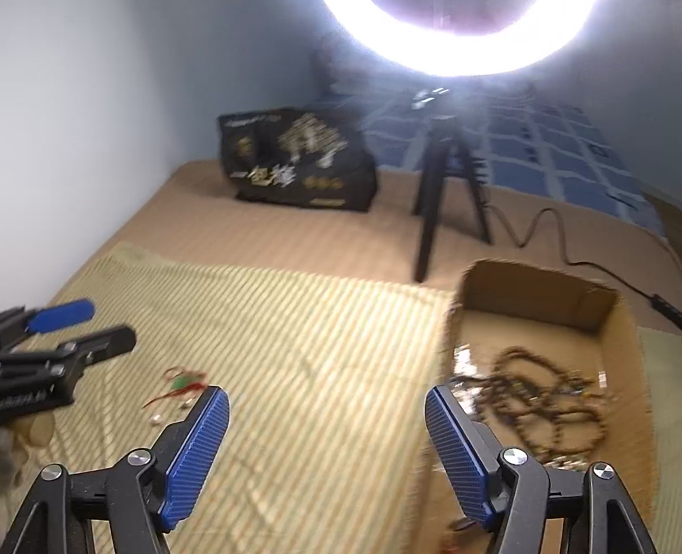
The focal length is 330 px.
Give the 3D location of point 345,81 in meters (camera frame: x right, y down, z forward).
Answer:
(0.023, -0.666, 0.988)

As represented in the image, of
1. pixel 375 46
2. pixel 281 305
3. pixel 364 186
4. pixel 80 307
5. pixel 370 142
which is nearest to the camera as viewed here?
pixel 80 307

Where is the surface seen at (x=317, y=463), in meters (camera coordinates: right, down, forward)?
(-0.017, 0.141, 0.222)

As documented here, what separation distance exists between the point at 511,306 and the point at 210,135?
2.376ft

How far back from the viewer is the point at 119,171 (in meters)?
0.505

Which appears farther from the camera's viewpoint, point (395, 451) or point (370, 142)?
point (370, 142)

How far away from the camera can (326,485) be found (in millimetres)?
209

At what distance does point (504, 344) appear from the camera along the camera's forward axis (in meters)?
0.273

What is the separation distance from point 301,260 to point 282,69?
78.7 centimetres

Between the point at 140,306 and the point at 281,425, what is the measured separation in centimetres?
25.4

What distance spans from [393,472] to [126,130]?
0.679 meters

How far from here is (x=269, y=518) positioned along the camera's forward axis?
19.2 centimetres

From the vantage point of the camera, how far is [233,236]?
0.452 metres

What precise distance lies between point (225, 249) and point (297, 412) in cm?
26.4

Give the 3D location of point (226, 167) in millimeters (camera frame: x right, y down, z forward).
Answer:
(-177, -175, 483)

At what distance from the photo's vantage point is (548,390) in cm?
22.9

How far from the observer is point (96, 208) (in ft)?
1.564

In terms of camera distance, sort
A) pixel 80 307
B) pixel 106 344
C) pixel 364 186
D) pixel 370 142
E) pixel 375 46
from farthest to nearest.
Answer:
pixel 370 142
pixel 364 186
pixel 375 46
pixel 80 307
pixel 106 344

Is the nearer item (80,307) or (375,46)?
(80,307)

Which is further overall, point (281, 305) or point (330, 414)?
point (281, 305)

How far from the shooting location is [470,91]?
87.4 centimetres

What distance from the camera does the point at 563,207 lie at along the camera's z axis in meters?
0.438

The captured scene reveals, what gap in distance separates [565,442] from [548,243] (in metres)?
0.270
